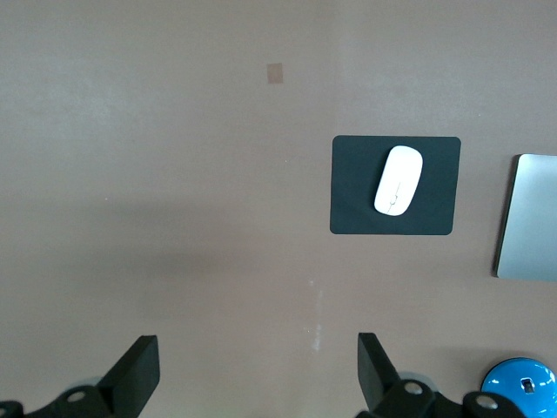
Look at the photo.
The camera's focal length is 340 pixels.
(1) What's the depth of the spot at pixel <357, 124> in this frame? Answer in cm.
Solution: 54.0
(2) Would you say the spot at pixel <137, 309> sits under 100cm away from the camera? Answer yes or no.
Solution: Yes
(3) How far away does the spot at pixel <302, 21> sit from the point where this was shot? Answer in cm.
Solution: 51.3
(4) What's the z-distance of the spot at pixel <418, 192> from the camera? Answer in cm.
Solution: 55.8
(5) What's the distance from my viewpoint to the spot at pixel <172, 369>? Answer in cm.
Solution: 62.3
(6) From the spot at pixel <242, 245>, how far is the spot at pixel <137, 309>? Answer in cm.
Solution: 22.7
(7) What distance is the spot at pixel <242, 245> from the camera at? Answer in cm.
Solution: 57.8
